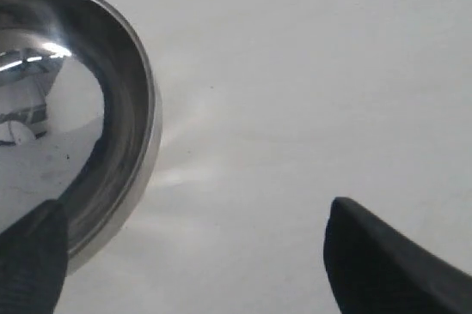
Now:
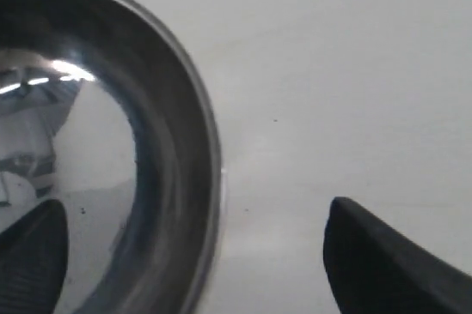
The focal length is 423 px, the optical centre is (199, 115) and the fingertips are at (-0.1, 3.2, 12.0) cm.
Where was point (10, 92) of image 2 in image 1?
[15, 66]
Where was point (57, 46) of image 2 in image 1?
[48, 33]
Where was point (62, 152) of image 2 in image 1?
[52, 107]
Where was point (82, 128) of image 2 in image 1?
[66, 90]
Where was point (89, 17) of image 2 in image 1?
[71, 12]
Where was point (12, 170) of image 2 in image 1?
[16, 119]
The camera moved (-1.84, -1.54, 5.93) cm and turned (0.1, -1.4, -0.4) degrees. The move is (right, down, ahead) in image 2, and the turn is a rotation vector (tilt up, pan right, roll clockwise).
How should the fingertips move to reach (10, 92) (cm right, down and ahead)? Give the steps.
Match in image 1: (15, 66)
Lens distortion: small
Corrected for the turn = (15, 66) rotated by (-0.1, 1.4, 0.4) degrees = (28, 66)
Disparity in y = 66 − 92 = -26 px
Pixels from centre = 66 − 115 = -49 px
Depth = (focal length × move down − pixels from centre × move ahead) / disparity = (423 × (-1.54) − (-49) × 5.93) / (-26) = (-651.42 − (-290.57)) / (-26) = -360.85 / (-26) = 13.9 cm
Right of the camera = (x − centre x) × depth / focal length = (10 − 199) × 13.9 / 423 = -6.2 cm
Down from the camera = (y − centre y) × depth / focal length = (92 − 115) × 13.9 / 423 = -0.8 cm
From the fingertips = (right, down, depth) − fingertips = (-6.2, -0.8, 13.9) − (-0.1, 3.2, 12.0) = (-6.1, -4.0, 1.9) cm
Would the fingertips close on that exact spot? no
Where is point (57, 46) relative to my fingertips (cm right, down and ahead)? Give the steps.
Match in image 1: (48, 33)
Lens distortion: small
Corrected for the turn = (48, 33) rotated by (-0.1, 1.4, 0.4) degrees = (60, 33)
Disparity in y = 33 − 46 = -13 px
Pixels from centre = 33 − 115 = -82 px
Depth = (focal length × move down − pixels from centre × move ahead) / disparity = (423 × (-1.54) − (-82) × 5.93) / (-13) = (-651.42 − (-486.26)) / (-13) = -165.16 / (-13) = 12.7 cm
Right of the camera = (x − centre x) × depth / focal length = (57 − 199) × 12.7 / 423 = -4.3 cm
Down from the camera = (y − centre y) × depth / focal length = (46 − 115) × 12.7 / 423 = -2.1 cm
From the fingertips = (right, down, depth) − fingertips = (-4.3, -2.1, 12.7) − (-0.1, 3.2, 12.0) = (-4.2, -5.3, 0.7) cm
Would the fingertips close on that exact spot? no
